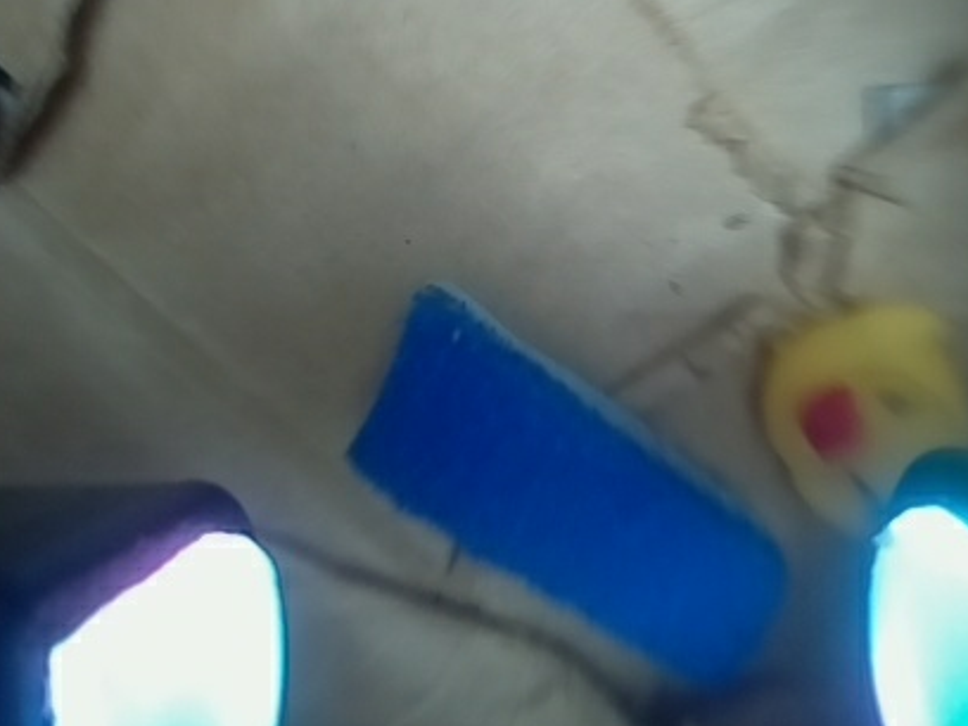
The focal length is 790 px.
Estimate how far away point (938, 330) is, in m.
0.13
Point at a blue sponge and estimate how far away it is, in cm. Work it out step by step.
Pixel: (487, 440)
Edge pixels: (515, 573), (626, 416)
Size in pixels = √((626 − 515)² + (573 − 416)²) = 192 px
Actual size ≈ 2.8 cm
Depth = focal length × actual size / size in pixels = 790 × 2.8 / 192 = 11.5 cm
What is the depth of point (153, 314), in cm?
12.7
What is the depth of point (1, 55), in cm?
11.7
